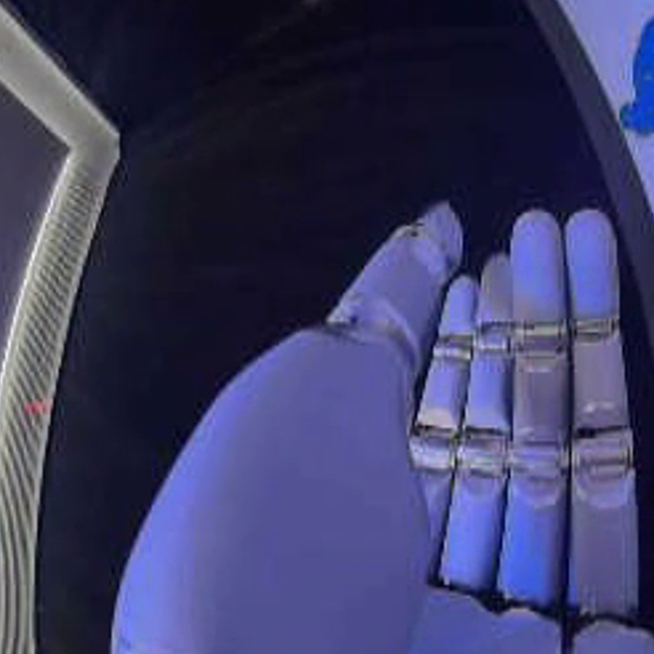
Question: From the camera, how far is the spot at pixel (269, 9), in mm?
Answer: I'd say 1201 mm.

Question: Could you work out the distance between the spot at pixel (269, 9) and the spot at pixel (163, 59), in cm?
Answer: That's roughly 52.5 cm.

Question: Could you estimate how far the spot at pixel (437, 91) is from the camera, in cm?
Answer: That's 84.2 cm.

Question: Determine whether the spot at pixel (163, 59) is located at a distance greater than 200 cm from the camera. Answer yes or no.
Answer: No.

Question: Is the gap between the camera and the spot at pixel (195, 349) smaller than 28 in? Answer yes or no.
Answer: No.

